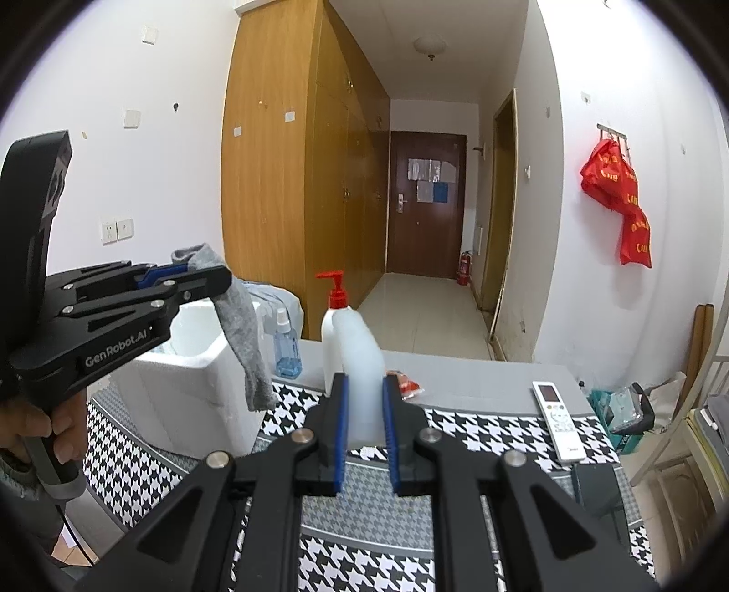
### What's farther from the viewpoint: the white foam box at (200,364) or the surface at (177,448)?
The farther one is the surface at (177,448).

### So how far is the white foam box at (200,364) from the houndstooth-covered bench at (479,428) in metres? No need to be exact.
Somewhere around 0.4 m.

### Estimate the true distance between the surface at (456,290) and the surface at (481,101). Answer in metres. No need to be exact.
Close to 2.6 m.

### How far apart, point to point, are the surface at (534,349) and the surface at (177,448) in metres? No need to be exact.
approx 1.5 m

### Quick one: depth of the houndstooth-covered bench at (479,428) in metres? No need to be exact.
It's roughly 0.4 m from the lens.

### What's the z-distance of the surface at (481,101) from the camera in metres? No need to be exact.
The camera is 2.6 m from the surface at (481,101).

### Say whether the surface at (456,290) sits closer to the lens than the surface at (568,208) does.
No

